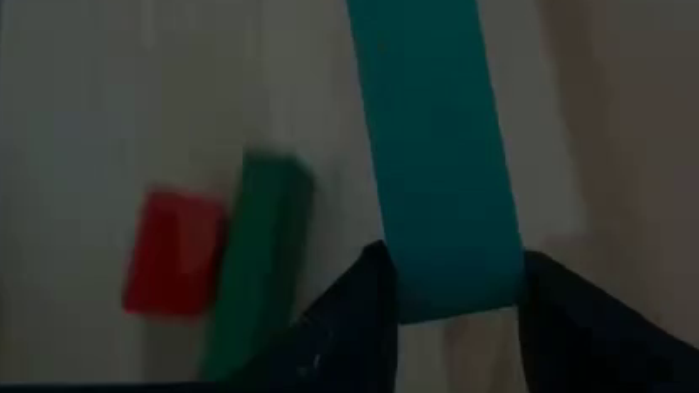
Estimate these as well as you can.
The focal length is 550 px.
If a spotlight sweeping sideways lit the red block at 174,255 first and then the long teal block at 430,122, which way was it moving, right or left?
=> right
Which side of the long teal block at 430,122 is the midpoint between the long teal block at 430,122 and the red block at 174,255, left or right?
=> left
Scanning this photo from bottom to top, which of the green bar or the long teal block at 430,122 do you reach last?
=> the long teal block
